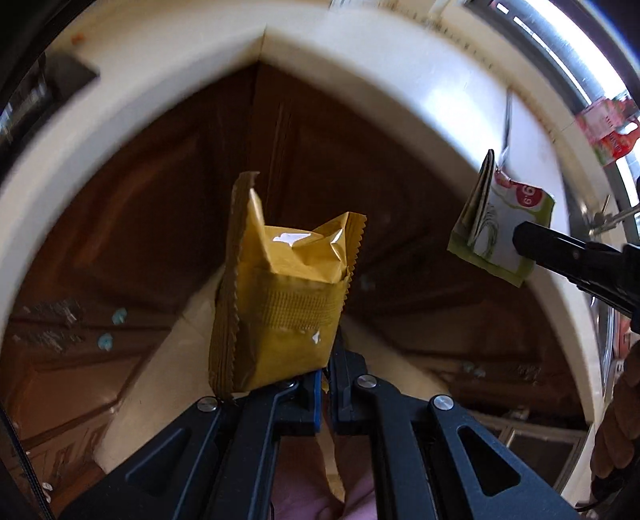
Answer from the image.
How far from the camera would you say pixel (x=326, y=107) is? about 21.9 cm
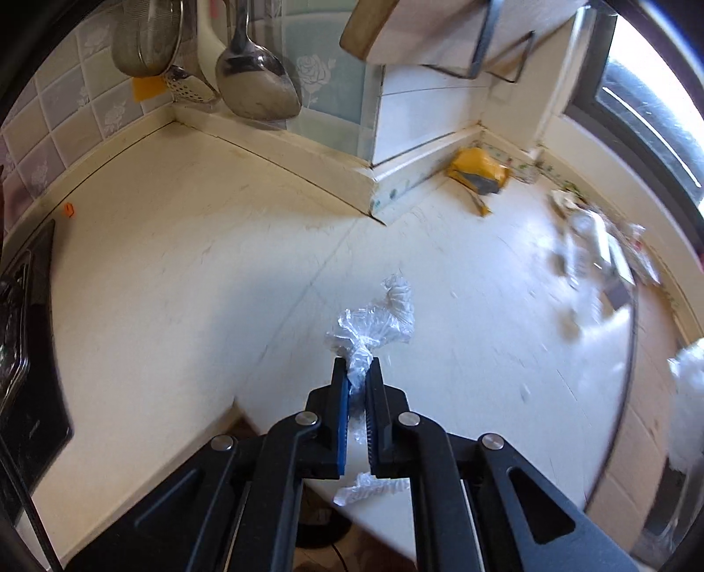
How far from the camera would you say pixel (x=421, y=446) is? about 6.4 cm
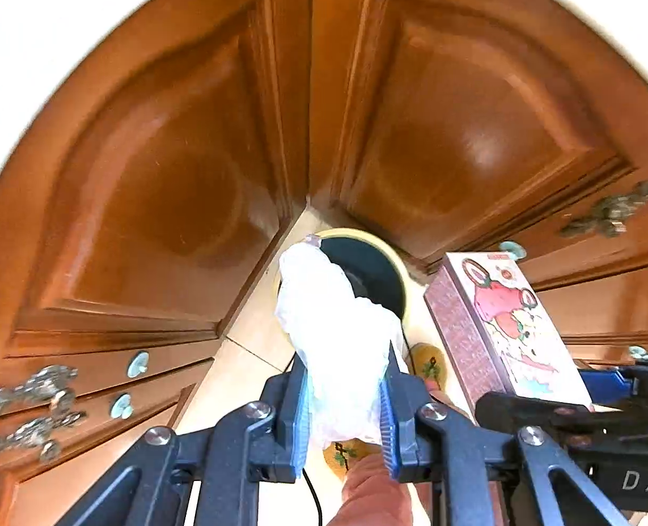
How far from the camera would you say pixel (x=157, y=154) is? about 19.4 cm
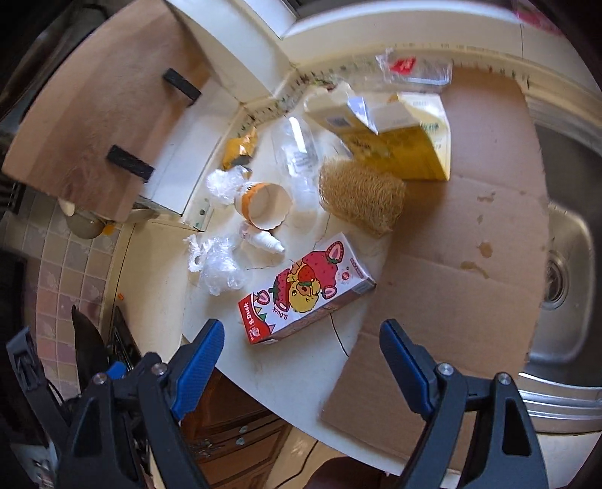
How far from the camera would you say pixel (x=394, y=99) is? about 19.6 cm
